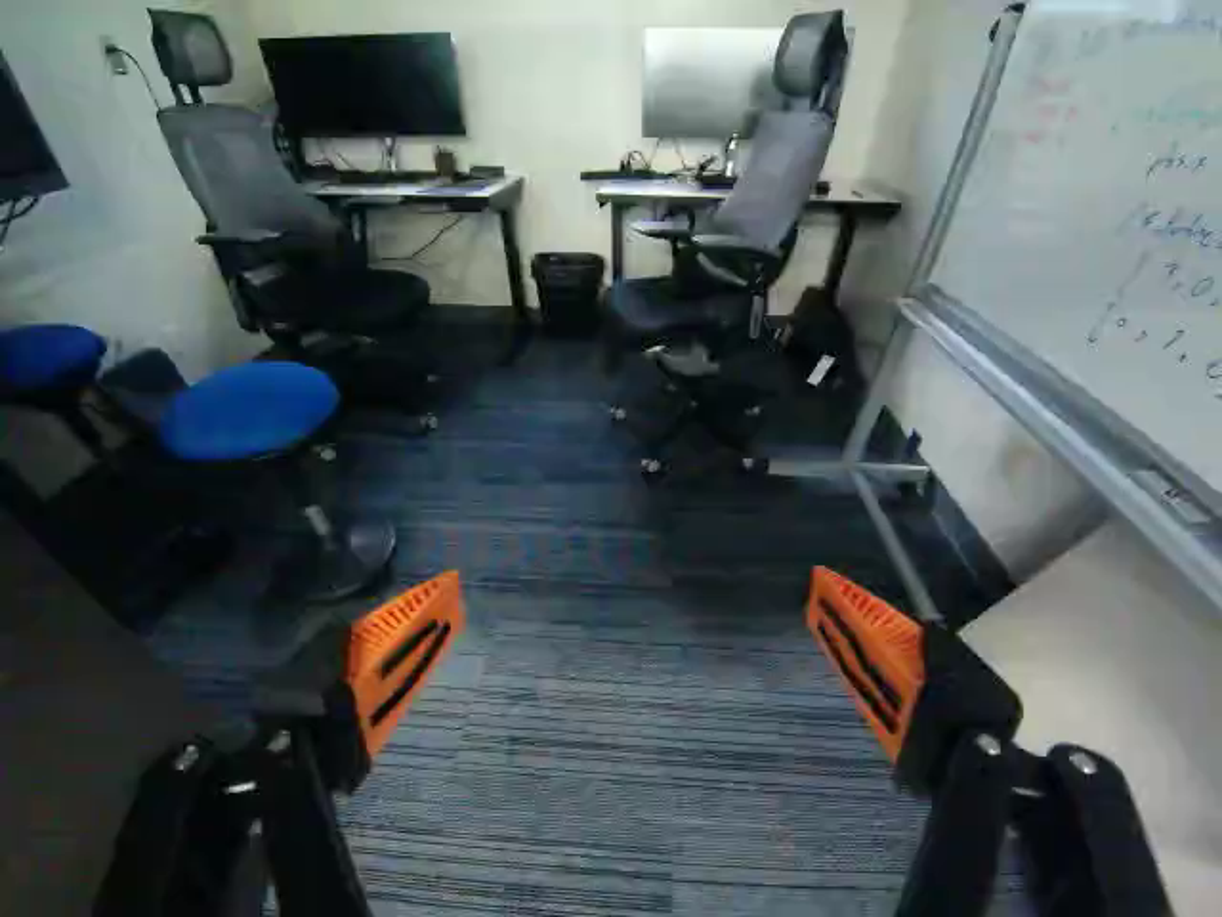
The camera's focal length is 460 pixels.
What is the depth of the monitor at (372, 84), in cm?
197.3
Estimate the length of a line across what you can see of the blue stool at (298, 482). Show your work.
Physical span ≈ 59.0 cm
Edge pixels: (215, 373), (373, 580)
Span in pixels = sqrt((373 - 215)^2 + (580 - 373)^2) = 260 px
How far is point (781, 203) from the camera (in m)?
1.275
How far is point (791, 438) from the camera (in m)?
1.847
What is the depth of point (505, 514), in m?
1.483
